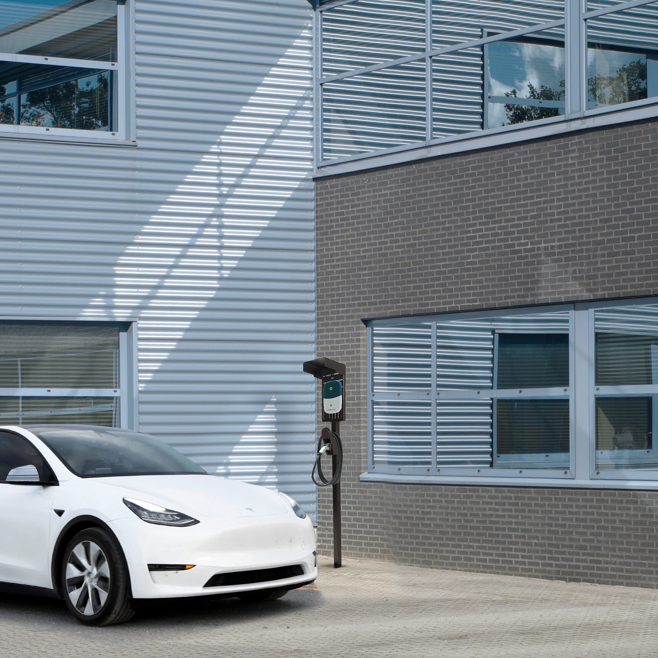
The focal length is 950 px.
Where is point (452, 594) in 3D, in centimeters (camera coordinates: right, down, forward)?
(107, 230, 826)

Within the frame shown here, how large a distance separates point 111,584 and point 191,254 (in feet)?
17.8

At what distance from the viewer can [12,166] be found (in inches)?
419

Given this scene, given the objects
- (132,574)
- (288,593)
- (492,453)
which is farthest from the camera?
(492,453)

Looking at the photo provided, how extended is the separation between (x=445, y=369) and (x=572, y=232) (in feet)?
6.63

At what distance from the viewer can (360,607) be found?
7.50m

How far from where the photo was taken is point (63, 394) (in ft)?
34.9

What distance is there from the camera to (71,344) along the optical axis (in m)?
10.8

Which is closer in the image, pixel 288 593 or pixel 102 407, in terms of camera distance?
pixel 288 593

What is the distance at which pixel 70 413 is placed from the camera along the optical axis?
35.0 feet

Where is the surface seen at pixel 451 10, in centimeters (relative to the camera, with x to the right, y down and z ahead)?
(138, -358, 1072)

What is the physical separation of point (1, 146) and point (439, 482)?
6.08 m

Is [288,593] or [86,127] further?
[86,127]

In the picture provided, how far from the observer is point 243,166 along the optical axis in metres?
11.4

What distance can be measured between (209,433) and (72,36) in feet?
16.1

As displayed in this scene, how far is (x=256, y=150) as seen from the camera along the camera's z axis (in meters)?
11.5

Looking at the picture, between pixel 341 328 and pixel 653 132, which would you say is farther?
pixel 341 328

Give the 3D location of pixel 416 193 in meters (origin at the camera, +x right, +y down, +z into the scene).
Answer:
(0.97, -1.50, 10.58)

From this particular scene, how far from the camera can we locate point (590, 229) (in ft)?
30.3

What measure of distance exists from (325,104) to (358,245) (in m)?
1.93

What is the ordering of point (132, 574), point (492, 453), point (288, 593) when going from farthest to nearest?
point (492, 453) > point (288, 593) > point (132, 574)

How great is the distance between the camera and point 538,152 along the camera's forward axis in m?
9.64

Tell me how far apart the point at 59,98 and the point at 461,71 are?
181 inches
